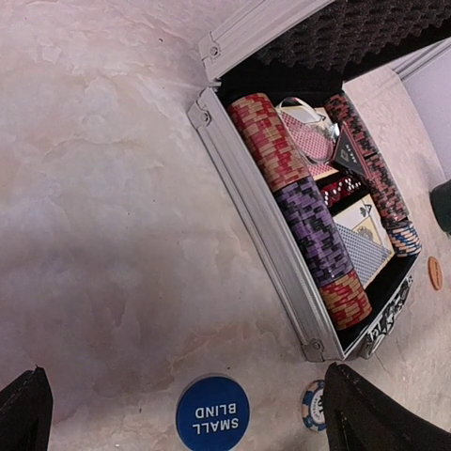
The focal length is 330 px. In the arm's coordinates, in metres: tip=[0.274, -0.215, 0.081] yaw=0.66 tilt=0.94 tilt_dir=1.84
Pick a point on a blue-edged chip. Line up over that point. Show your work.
Blue-edged chip: pixel (313, 413)
Where the gripper would land: (116, 376)
Error right in the image ≈ 0.144 m
Error up in the image ≈ -0.040 m
Image right, in the arm's axes = (cos(yaw), sin(yaw)) = (cos(0.66), sin(0.66)) = (0.790, 0.613)
Image up, in the arm's axes = (-sin(yaw), cos(yaw)) = (-0.613, 0.790)
Move = error right · image right + error up · image up = 0.144 · (0.790, 0.613) + (-0.040) · (-0.613, 0.790) = (0.138, 0.057) m
New position = tip + move = (0.274, -0.215) + (0.138, 0.057) = (0.412, -0.158) m
Distance to move = √(0.138² + 0.057²) = 0.149 m
Already lined up (within 0.02 m)? 0.149 ≥ 0.02, so no
